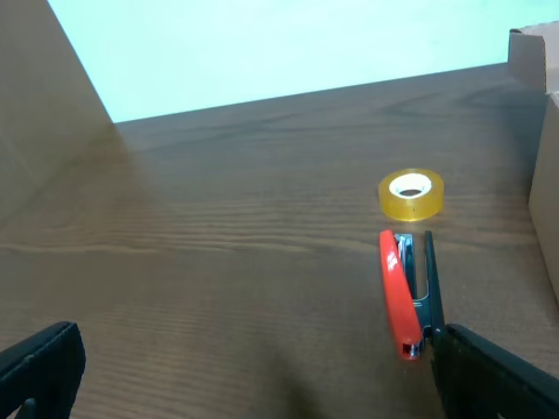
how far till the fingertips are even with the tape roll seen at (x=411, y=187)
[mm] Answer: About 246 millimeters, forward only.
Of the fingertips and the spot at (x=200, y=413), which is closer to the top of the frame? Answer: The fingertips are nearer the top of the frame than the spot at (x=200, y=413).
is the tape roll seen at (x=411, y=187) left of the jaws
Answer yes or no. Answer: No
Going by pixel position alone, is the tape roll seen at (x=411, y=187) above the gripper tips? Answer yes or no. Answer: Yes.
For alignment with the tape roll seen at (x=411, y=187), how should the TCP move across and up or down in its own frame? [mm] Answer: It's 142 millimeters right and 60 millimeters down.
